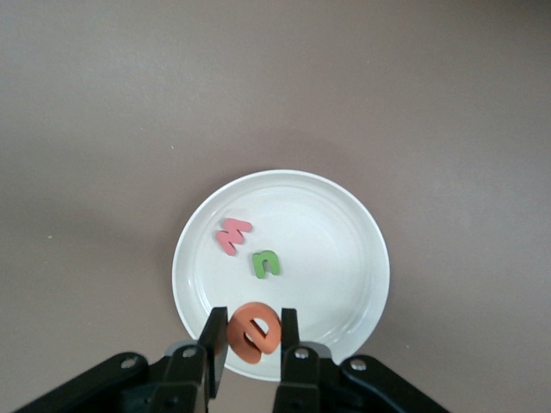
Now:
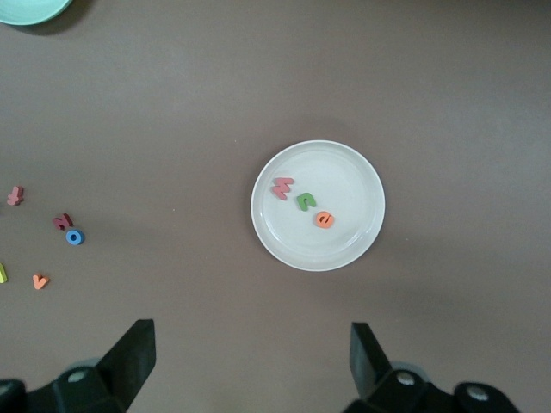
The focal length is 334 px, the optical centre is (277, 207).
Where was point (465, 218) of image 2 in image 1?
[497, 329]
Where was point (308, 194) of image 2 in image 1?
[271, 252]
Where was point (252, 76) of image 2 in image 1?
[217, 53]
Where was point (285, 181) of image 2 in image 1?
[238, 227]
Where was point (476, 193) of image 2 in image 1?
[519, 293]
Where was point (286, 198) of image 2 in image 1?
[235, 253]
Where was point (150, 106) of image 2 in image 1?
[42, 65]
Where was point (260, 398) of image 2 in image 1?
out of view
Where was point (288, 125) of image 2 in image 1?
[260, 139]
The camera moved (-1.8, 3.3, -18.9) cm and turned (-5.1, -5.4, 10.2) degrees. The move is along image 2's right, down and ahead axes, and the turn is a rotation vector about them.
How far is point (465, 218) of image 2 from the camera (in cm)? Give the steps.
In image 1: (497, 329)
Lens distortion: small
Corrected for the turn = (497, 329) rotated by (5.1, 5.4, -10.2) degrees = (556, 259)
Disparity in x = 556 - 465 = 91 px
Pixels from centre = 556 - 277 = 279 px
Depth = (focal length × move right - pixels from centre × move ahead) / disparity = (334 × (-1.8) - 279 × (-18.9)) / 91 = (-601.2 - (-5273.1)) / 91 = 4671.9 / 91 = 51.3 cm
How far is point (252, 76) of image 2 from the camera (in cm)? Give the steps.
In image 1: (217, 53)
Lens distortion: small
Corrected for the turn = (217, 53) rotated by (5.1, 5.4, -10.2) degrees = (217, 29)
Disparity in y = 29 - 76 = -47 px
Pixels from centre = 29 - 207 = -178 px
Depth = (focal length × move down - pixels from centre × move ahead) / disparity = (334 × 3.3 - (-178) × (-18.9)) / (-47) = (1102.2 - 3364.2) / (-47) = -2262 / (-47) = 48.1 cm
